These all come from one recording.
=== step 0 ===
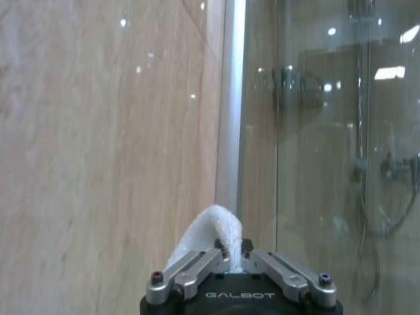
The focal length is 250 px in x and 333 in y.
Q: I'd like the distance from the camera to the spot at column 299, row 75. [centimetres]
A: The depth is 122.9 cm.
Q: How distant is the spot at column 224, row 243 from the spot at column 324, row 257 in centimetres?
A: About 105.6 cm, straight-line.
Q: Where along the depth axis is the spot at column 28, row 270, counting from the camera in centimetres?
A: Roughly 13.9 cm.
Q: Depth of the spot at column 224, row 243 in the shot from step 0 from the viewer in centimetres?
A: The camera is 16.4 cm from the spot at column 224, row 243 in the shot from step 0.
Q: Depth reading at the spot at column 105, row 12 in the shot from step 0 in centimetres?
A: Estimated at 19.1 cm.
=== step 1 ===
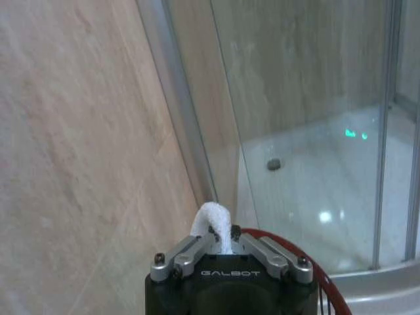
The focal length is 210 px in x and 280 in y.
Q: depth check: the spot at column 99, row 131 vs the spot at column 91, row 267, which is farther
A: The spot at column 99, row 131, I'd say.
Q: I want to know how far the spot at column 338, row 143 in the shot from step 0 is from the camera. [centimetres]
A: Somewhere near 110.8 cm.
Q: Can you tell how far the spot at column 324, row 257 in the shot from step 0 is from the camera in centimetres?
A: It's 105.8 cm away.
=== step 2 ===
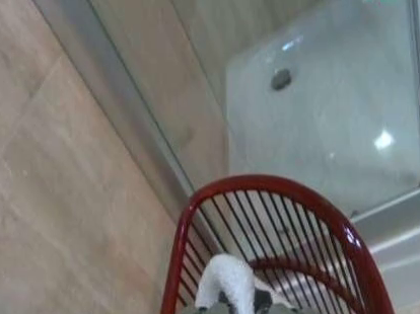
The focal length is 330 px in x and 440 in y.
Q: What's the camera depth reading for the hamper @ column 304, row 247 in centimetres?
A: That's 35.4 cm.
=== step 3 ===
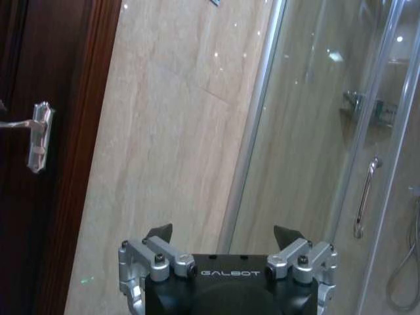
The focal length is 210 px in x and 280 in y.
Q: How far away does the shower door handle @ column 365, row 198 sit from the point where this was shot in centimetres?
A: Estimated at 48.7 cm.
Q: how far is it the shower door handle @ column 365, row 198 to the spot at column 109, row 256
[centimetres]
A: Around 66.1 cm.
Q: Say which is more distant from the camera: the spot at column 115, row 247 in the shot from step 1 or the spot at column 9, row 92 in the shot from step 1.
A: Looks like the spot at column 115, row 247 in the shot from step 1.
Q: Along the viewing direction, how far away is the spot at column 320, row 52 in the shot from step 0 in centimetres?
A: Estimated at 120.9 cm.
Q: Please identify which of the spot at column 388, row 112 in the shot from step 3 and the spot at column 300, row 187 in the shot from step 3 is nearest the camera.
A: That would be the spot at column 388, row 112 in the shot from step 3.
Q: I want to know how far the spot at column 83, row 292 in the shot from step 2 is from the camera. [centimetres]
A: Around 28.7 cm.
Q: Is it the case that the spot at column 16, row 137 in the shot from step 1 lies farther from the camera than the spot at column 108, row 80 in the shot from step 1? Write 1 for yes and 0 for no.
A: 0
